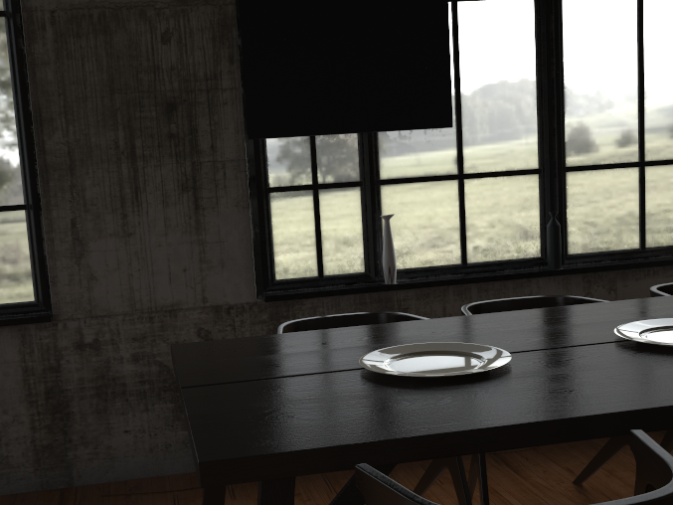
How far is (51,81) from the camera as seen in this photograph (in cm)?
469

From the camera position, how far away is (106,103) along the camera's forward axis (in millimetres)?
4766

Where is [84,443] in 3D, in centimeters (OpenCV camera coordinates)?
(-143, 108, 488)

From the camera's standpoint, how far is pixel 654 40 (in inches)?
220

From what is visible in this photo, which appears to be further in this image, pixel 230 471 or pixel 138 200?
pixel 138 200

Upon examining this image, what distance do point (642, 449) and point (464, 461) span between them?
2865 mm

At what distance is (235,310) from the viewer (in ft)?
16.5

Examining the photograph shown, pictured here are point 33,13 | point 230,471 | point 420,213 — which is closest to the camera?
point 230,471

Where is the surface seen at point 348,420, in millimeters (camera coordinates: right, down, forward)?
(33, 476, 2475)

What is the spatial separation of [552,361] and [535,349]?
0.66 ft

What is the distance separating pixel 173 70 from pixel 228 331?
149 centimetres

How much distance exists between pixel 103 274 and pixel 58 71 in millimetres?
1123

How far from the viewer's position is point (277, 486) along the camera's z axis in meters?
2.34

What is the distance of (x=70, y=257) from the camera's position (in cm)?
479

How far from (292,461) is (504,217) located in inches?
138

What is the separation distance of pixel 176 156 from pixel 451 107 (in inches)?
64.2

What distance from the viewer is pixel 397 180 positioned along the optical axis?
5272mm

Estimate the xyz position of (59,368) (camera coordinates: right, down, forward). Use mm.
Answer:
(-1547, 645, 4822)

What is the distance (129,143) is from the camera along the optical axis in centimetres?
481

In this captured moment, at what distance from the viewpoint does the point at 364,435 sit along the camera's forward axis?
2331mm

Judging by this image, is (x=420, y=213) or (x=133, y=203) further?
(x=420, y=213)

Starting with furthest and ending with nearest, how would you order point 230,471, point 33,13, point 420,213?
point 420,213 → point 33,13 → point 230,471

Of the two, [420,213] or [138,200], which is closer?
[138,200]
